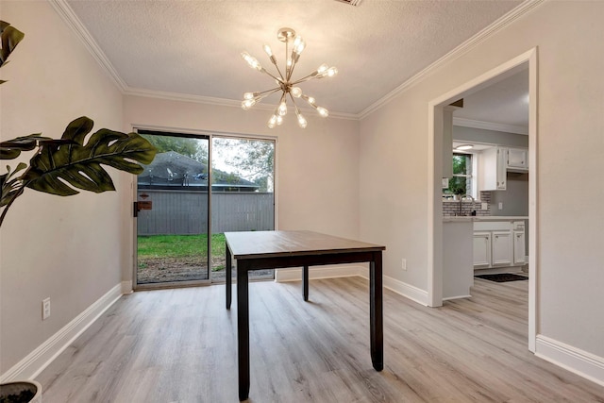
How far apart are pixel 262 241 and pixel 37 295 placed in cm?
139

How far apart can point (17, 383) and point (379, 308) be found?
5.38ft

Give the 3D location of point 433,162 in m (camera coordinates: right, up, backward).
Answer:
(1.32, 0.39, -2.73)

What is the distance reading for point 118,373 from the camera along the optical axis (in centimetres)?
162

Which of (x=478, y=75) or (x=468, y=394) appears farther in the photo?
(x=478, y=75)

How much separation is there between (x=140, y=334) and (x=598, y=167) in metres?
3.25

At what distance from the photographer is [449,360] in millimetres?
1762

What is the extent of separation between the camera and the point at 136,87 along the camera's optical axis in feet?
10.4

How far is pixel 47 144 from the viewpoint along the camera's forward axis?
0.84 m

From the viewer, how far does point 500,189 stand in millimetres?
4609

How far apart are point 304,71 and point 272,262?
2.11 metres

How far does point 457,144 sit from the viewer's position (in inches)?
175

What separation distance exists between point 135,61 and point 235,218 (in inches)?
80.4

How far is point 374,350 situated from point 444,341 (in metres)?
0.73

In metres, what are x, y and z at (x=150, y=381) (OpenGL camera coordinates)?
(-0.86, -1.02, -1.54)

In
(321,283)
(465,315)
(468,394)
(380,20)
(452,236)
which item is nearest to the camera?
(468,394)

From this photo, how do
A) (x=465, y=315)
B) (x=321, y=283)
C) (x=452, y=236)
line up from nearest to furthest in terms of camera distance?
1. (x=465, y=315)
2. (x=452, y=236)
3. (x=321, y=283)

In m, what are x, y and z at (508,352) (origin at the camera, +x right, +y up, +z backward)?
(1.40, -1.03, -1.85)

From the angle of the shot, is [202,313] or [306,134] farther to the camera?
[306,134]

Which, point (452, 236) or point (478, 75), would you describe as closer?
point (478, 75)

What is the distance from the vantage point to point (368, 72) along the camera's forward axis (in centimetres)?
282

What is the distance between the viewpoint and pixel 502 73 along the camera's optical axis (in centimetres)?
209

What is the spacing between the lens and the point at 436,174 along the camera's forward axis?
2736 mm
